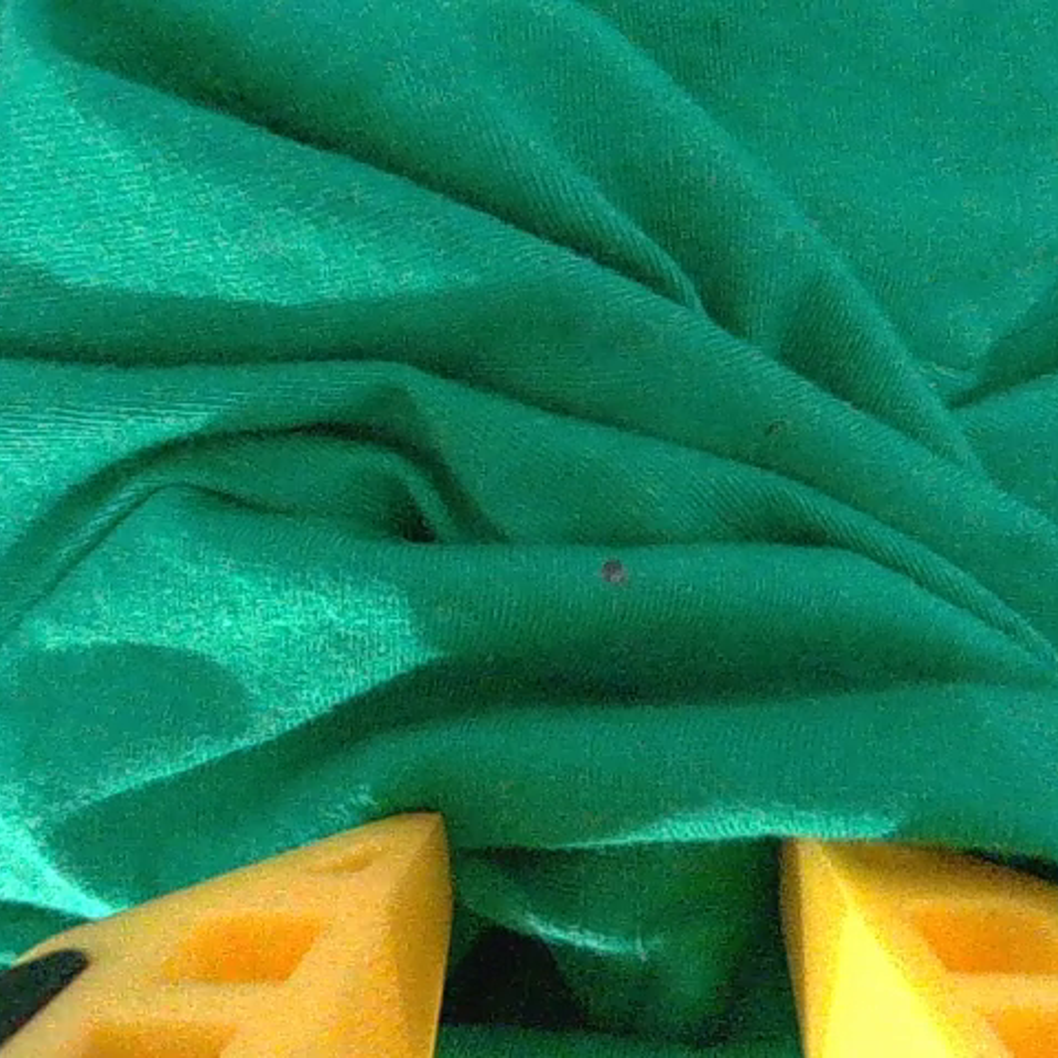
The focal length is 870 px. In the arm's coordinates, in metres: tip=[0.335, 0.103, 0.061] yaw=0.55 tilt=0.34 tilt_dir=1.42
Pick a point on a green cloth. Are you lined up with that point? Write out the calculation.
Green cloth: pixel (646, 439)
Spot straight below the gripper: (614, 858)
Offset right in the picture ≈ 0.004 m
Offset up in the picture ≈ 0.045 m
Picture right, in the arm's axes = (cos(yaw), sin(yaw)) = (cos(0.55), sin(0.55)) = (0.853, 0.523)
Picture up, in the arm's axes = (-sin(yaw), cos(yaw)) = (-0.523, 0.853)
Move = offset right × picture right + offset up × picture up = 0.004 × (0.853, 0.523) + 0.045 × (-0.523, 0.853) = (-0.020, 0.040) m
Goal = tip + move = (0.335, 0.103) + (-0.020, 0.040) = (0.315, 0.143) m
Length of the move = √((-0.020)² + 0.040²) = 0.045 m
Lined up (within 0.02 m)? 0.045 ≥ 0.02, so no
